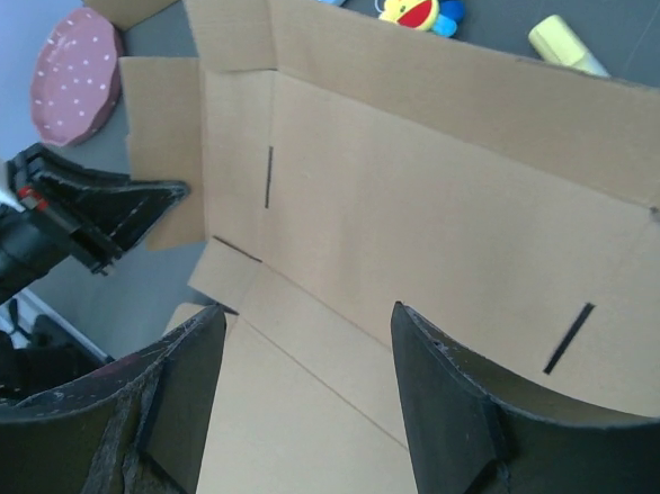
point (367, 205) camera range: 324 millimetres
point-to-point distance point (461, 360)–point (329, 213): 259 millimetres
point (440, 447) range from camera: 95 millimetres
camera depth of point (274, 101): 339 millimetres
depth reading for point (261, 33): 303 millimetres
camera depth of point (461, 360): 98 millimetres
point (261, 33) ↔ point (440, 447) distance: 291 millimetres
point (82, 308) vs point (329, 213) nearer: point (329, 213)
